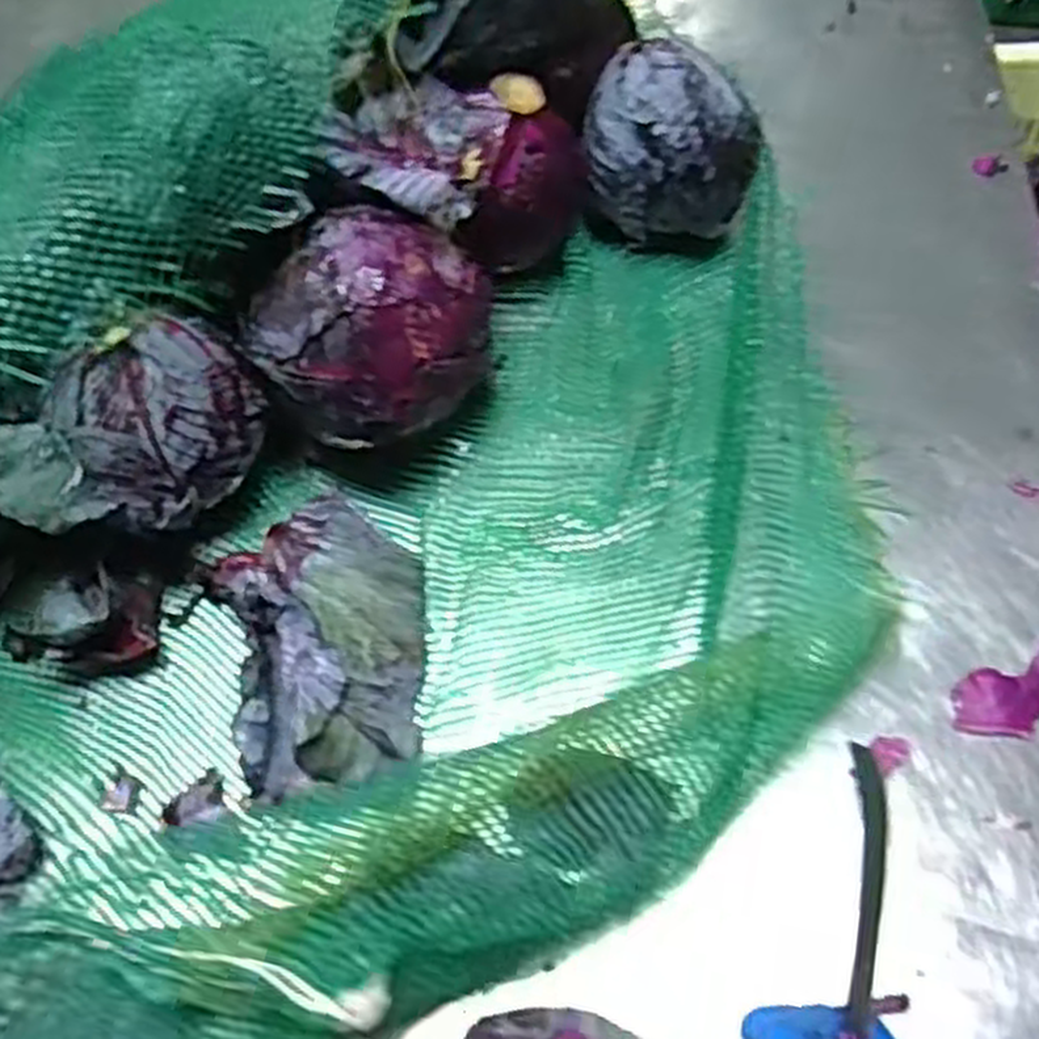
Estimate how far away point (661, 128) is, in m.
0.579
